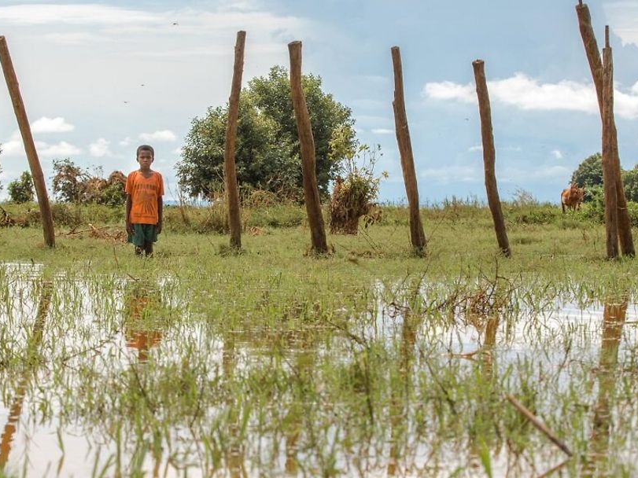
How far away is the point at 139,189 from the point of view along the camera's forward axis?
13592mm

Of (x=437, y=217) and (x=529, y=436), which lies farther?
(x=437, y=217)

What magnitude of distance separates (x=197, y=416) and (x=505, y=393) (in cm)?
140

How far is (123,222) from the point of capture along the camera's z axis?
23.4 metres

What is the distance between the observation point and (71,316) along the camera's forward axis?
313 inches

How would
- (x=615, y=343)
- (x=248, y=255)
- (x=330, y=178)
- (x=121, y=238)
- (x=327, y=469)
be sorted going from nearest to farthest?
1. (x=327, y=469)
2. (x=615, y=343)
3. (x=248, y=255)
4. (x=121, y=238)
5. (x=330, y=178)

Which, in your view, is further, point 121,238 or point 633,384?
point 121,238

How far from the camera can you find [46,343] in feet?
21.4

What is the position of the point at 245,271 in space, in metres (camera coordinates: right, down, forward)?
(-0.87, 0.38, 11.41)

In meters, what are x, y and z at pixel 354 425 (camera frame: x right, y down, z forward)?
(0.16, 0.82, 4.29)

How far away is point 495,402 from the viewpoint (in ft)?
14.9

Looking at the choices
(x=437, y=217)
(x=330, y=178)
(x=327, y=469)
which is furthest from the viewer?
(x=330, y=178)

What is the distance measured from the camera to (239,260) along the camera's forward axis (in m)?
13.4

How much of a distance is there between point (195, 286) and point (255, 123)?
107 feet

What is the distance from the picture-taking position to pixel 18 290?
1010 cm

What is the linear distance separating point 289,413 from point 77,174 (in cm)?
2503

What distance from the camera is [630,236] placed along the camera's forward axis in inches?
559

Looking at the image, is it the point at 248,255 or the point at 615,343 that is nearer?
the point at 615,343

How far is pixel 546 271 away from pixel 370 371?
284 inches

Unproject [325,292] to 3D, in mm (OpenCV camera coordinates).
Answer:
(61, 513, 9376)

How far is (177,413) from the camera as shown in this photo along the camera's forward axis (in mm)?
4488

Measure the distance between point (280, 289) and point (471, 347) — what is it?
327 centimetres

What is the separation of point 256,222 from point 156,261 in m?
9.92
